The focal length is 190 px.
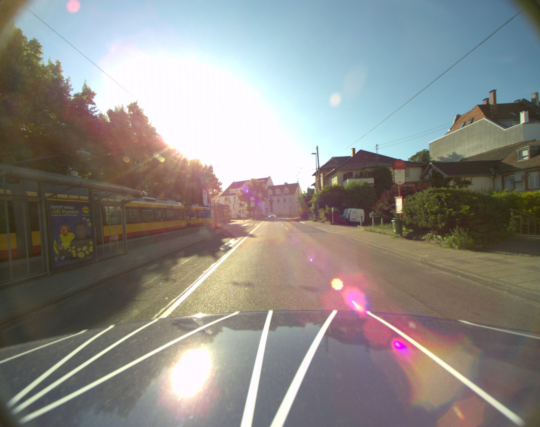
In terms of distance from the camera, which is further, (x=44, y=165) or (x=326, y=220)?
(x=326, y=220)

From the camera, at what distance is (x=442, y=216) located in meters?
6.52

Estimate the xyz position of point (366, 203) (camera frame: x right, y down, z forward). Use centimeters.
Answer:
(1130, -145, 2236)

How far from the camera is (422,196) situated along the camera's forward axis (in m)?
7.77

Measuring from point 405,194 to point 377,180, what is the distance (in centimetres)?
1687

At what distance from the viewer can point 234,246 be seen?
31.9ft

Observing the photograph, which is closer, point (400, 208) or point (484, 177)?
point (400, 208)

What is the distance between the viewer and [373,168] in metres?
27.6

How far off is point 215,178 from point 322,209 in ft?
86.7

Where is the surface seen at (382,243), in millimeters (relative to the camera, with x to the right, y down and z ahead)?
(5014, 1253, 8563)

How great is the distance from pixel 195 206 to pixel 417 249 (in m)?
25.4

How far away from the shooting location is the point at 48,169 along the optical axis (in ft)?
42.6

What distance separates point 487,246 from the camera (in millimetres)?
6013

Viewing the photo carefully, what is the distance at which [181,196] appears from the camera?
3252 cm

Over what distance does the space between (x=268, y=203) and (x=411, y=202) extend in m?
69.2

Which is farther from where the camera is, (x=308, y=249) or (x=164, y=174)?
(x=164, y=174)

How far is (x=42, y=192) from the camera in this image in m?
4.85

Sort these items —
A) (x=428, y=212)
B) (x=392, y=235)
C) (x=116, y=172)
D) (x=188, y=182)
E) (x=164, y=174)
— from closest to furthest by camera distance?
1. (x=428, y=212)
2. (x=392, y=235)
3. (x=116, y=172)
4. (x=164, y=174)
5. (x=188, y=182)

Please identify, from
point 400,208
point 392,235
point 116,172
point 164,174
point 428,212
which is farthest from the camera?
point 164,174

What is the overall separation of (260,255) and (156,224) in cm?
1369

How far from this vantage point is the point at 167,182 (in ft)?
105

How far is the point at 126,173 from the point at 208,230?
10.6 m

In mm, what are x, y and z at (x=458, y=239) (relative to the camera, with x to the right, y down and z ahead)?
(5968, 768, 6028)
